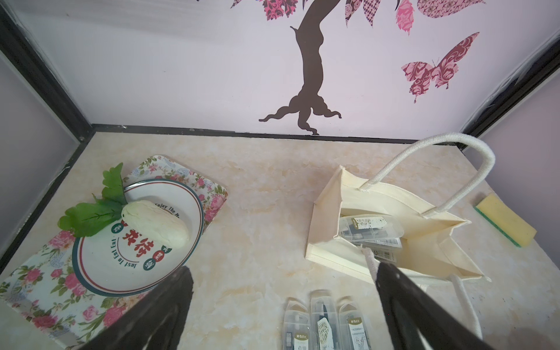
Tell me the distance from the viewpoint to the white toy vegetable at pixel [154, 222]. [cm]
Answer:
roughly 32.7 cm
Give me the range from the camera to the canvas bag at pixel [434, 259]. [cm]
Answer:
roughly 32.7 cm
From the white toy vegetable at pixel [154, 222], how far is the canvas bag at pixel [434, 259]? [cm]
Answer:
roughly 47.2 cm
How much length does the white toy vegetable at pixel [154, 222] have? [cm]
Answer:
roughly 12.5 cm
